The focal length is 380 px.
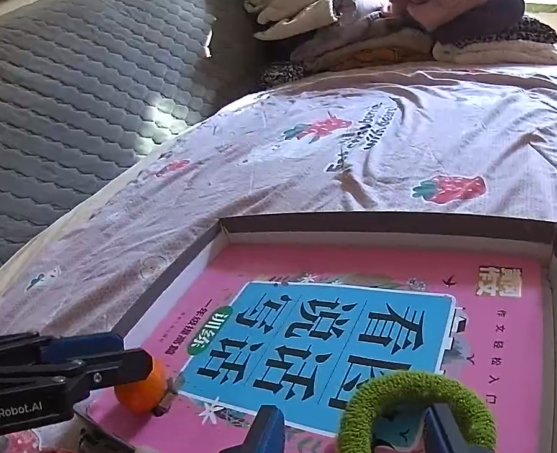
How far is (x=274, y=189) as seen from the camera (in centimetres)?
46.0

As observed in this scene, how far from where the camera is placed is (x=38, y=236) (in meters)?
0.701

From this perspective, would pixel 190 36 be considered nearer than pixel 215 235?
No

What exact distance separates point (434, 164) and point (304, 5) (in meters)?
1.030

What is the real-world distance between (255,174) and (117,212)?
252mm

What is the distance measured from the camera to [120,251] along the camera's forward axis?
1.533 feet

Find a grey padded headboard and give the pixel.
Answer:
(20,99)

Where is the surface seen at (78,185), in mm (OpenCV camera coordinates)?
(-476, -121, 819)

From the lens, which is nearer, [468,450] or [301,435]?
[468,450]

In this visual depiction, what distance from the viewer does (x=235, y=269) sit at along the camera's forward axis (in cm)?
34.2

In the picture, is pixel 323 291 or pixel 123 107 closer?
pixel 323 291

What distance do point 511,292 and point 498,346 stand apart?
48 mm

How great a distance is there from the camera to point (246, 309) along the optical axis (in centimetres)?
28.9

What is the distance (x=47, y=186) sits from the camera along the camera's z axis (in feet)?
2.477

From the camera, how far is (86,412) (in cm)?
23.8

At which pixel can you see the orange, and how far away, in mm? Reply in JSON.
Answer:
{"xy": [138, 394], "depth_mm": 216}

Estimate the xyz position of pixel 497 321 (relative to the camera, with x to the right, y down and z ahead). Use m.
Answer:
(0.130, 0.053, 0.195)

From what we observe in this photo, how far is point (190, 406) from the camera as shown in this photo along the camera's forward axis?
21.9cm

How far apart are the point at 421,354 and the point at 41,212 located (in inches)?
32.66
